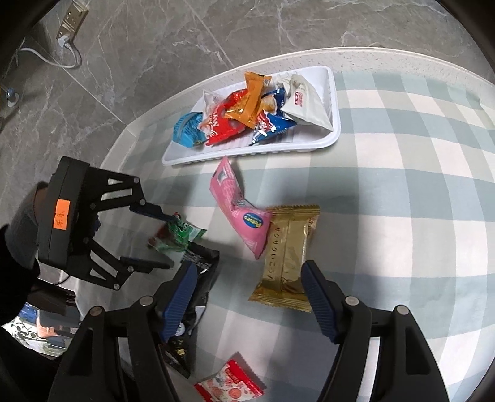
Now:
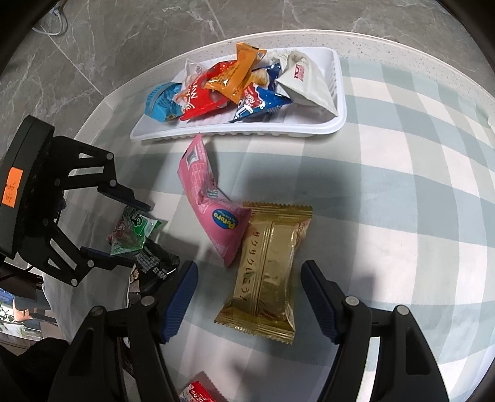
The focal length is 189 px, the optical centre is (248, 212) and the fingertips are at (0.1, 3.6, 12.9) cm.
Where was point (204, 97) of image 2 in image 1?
[225, 125]
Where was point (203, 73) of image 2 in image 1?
[220, 103]
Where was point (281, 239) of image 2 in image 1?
[296, 231]
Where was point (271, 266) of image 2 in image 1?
[290, 252]
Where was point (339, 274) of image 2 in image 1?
[345, 257]
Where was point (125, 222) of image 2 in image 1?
[170, 229]
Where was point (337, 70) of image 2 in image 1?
[332, 87]
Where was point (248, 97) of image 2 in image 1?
[261, 123]
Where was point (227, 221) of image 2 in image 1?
[255, 222]
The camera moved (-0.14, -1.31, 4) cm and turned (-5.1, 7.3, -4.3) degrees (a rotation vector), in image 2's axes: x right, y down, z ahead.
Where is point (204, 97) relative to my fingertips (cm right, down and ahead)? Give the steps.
In image 1: (225, 125)
Lens distortion: too large to triangulate
Depth: about 18.3 cm
Right of the camera: about -5.0 cm
Down from the camera: about -13.2 cm
Offset = (right, down, depth) - fingertips = (-5.0, -13.2, 18.3) - (0.1, 3.6, 12.9) = (-5.1, -16.8, 5.4) cm
Between the fingers? no
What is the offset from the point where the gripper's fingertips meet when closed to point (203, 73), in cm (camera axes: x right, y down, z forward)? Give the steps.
In image 1: (220, 103)
Lens distortion: too large to triangulate
Depth: about 18.7 cm
Right of the camera: about -5.8 cm
Down from the camera: about -17.6 cm
Offset = (right, down, depth) - fingertips = (-5.8, -17.6, 18.7) - (0.1, 3.6, 12.9) = (-5.9, -21.2, 5.8) cm
Between the fingers? no
